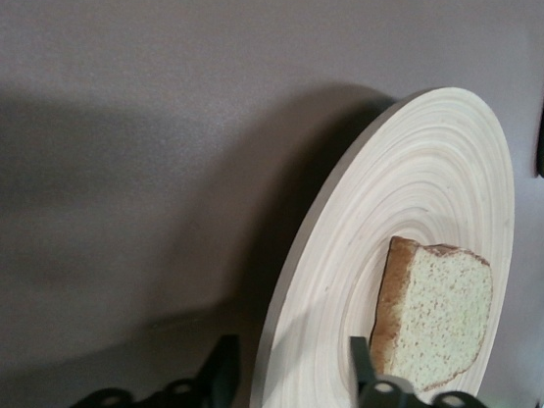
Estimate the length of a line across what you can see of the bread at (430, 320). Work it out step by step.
Actual size ≈ 10.8 cm
Opposite edges: (417, 388), (446, 245)
Apparent size = sqrt((446 - 417)^2 + (388 - 245)^2) = 146 px
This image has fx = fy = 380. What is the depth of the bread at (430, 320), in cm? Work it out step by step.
Depth = focal length * actual size / apparent size = 380 * 10.8 / 146 = 28.1 cm
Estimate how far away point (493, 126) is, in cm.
27.1
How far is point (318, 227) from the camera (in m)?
0.153
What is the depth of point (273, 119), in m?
0.180
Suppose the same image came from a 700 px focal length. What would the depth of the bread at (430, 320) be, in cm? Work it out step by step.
Depth = focal length * actual size / apparent size = 700 * 10.8 / 146 = 51.8 cm
